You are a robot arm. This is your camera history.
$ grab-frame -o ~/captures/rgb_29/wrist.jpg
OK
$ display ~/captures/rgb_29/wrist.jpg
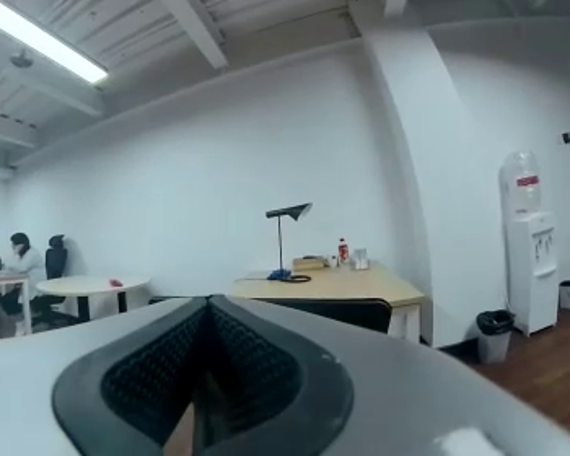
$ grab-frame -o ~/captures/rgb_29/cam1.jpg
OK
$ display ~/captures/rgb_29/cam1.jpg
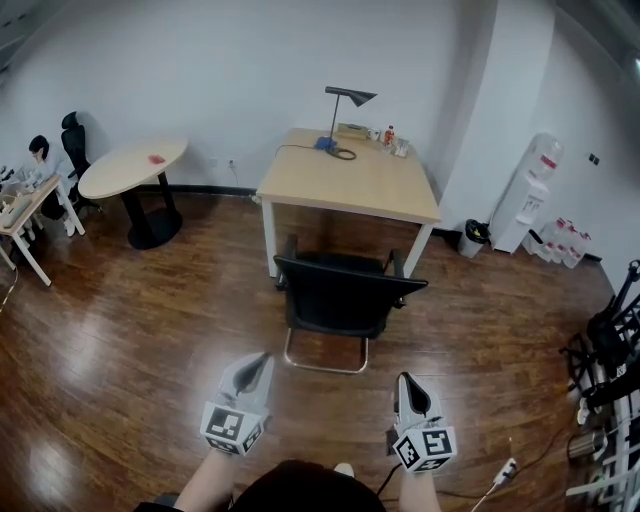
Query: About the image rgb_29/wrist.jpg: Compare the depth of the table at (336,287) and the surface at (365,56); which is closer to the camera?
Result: table at (336,287)
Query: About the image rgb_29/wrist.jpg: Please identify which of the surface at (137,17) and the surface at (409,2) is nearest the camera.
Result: surface at (137,17)
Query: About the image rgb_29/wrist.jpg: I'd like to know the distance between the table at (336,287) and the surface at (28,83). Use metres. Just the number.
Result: 3.36
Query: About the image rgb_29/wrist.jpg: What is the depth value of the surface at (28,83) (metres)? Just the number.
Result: 1.34
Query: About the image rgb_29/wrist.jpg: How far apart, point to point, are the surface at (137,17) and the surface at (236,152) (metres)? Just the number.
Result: 1.62
